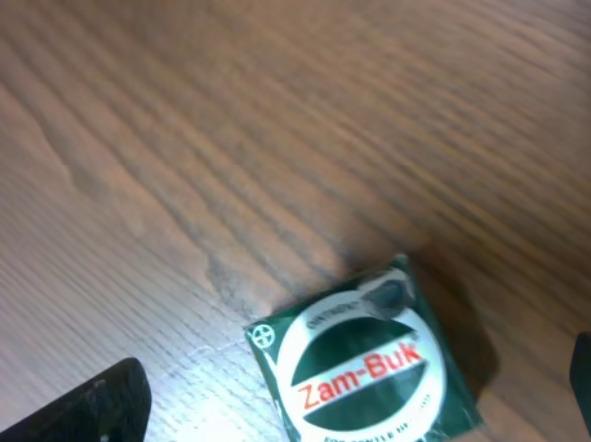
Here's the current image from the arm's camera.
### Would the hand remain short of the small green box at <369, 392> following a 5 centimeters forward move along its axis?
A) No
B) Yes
A) No

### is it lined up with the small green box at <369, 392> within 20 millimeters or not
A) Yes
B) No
B) No

